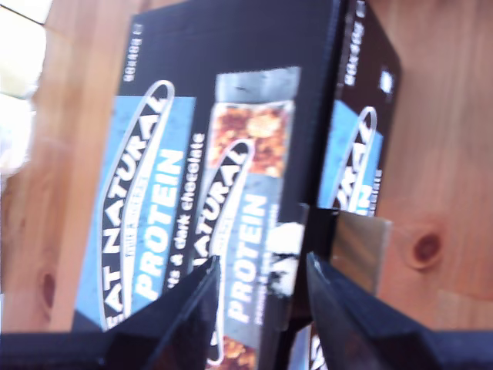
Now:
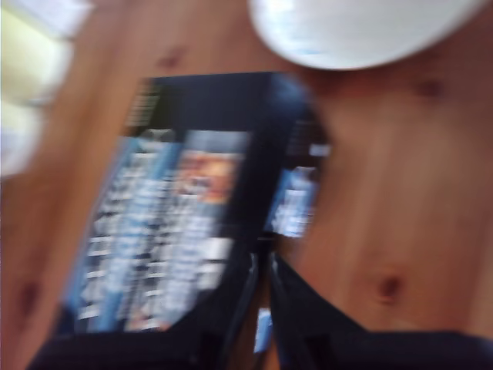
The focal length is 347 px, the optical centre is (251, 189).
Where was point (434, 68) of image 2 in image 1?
out of view
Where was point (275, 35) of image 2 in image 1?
out of view
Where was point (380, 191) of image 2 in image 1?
hidden
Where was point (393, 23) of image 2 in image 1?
out of view
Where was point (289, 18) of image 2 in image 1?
out of view
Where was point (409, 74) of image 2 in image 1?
out of view
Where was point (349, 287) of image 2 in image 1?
hidden
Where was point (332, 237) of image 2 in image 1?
hidden
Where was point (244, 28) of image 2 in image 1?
out of view
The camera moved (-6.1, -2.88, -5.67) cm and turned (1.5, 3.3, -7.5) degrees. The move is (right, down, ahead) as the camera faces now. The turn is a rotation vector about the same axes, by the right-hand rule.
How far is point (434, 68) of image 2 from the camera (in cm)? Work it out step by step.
In image 1: out of view, so can't triangulate
Depth by eye ~ 28.5 cm
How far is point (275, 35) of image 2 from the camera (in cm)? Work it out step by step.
In image 1: out of view, so can't triangulate
Depth by eye ~ 34.5 cm
